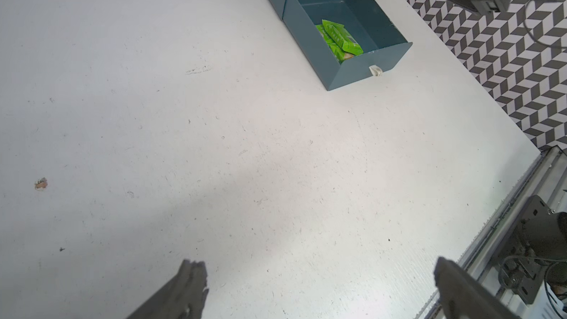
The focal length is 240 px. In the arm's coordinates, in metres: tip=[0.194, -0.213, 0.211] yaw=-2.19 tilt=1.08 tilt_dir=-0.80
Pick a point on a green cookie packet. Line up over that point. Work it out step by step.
Green cookie packet: at (341, 37)
Going straight down, the gripper lands at: (248, 287)
Gap right in the picture ≈ 0.124 m
Gap up in the picture ≈ 0.382 m
Picture right, in the arm's axes = (cos(yaw), sin(yaw)) = (cos(-2.19), sin(-2.19)) = (-0.580, -0.814)
Picture up, in the arm's axes = (-sin(yaw), cos(yaw)) = (0.814, -0.580)
Move = gap right × picture right + gap up × picture up = 0.124 × (-0.580, -0.814) + 0.382 × (0.814, -0.580) = (0.239, -0.322) m
Goal = tip + move = (0.194, -0.213) + (0.239, -0.322) = (0.433, -0.535) m
Length of the move = √(0.239² + (-0.322)²) = 0.401 m
Lined up before moving (within 0.02 m)? 0.401 ≥ 0.02, so no
